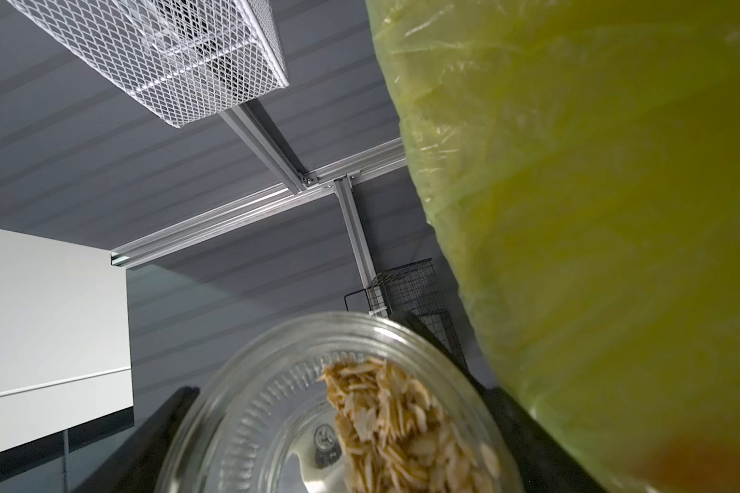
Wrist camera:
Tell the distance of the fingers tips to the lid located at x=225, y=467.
3.4cm

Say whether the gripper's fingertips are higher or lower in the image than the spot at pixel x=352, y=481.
higher

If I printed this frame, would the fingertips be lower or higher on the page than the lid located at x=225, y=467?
higher

